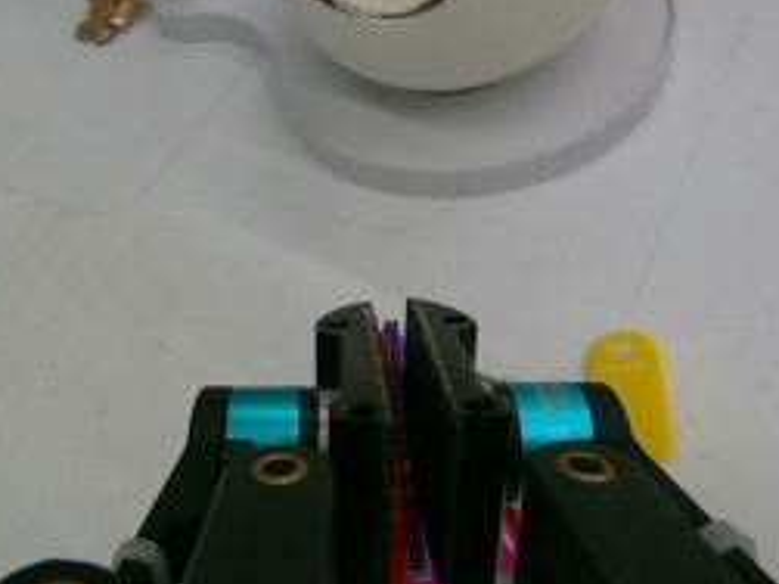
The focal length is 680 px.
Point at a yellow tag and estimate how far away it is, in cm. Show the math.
Pixel: (622, 365)
Edge pixels: (605, 340), (670, 423)
Apparent size = sqrt((670 - 605)**2 + (423 - 340)**2) = 105 px
Actual size ~ 3.2 cm
Depth = focal length * actual size / apparent size = 680 * 3.2 / 105 = 20.7 cm
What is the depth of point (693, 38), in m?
0.273
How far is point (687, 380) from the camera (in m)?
0.206
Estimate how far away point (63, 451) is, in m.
0.244
